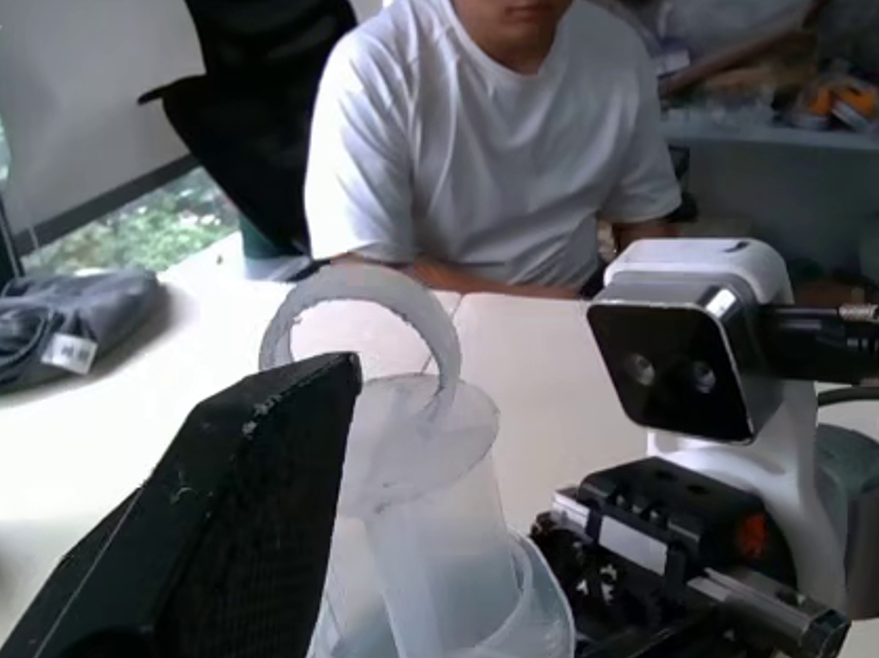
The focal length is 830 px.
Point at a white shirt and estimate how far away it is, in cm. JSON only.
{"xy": [457, 160], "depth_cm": 99.3}
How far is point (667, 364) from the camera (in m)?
0.205
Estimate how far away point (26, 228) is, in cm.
111.9
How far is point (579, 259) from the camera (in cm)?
114.1
